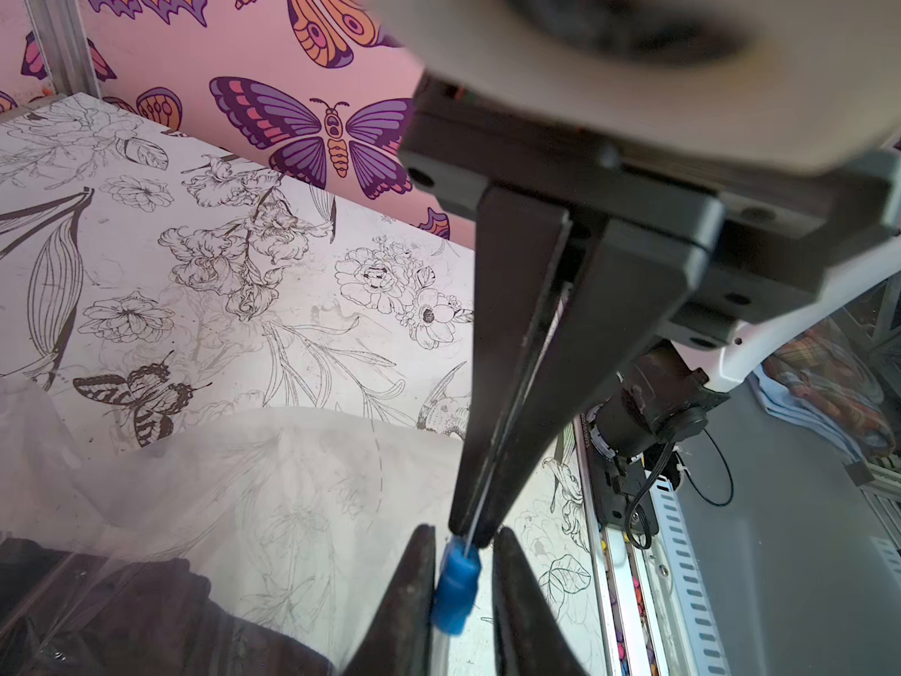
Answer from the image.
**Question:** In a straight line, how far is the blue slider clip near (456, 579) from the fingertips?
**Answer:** 0.009 meters

